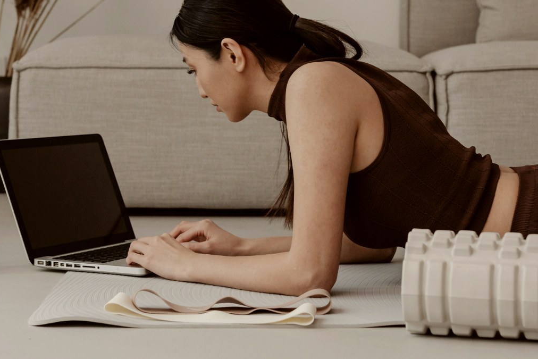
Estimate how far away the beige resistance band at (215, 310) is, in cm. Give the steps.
Edges: (103, 306), (331, 306)
Actual size: about 32.6 cm
Size in the image = 331 - 103 = 228 px
Focal length: about 1580 px
Distance from the camera = focal length * actual size / size in the image = 1580 * 32.6 / 228 = 225.9 cm
